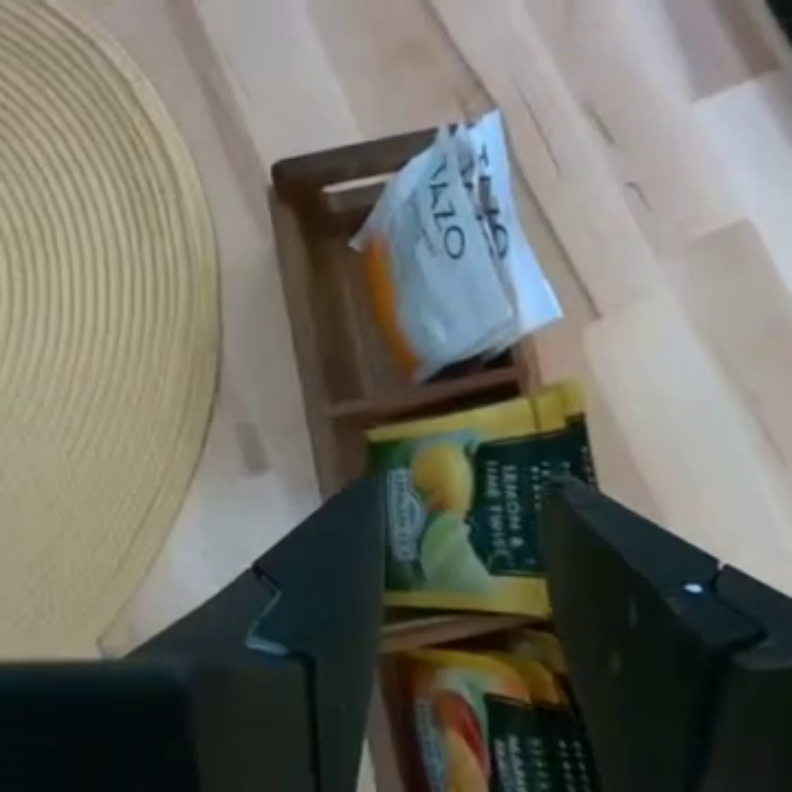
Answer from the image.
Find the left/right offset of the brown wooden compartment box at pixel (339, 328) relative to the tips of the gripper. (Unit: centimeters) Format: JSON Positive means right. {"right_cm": -3.7}
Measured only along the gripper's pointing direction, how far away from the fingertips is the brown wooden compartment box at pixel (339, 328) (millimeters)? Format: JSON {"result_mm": 178}
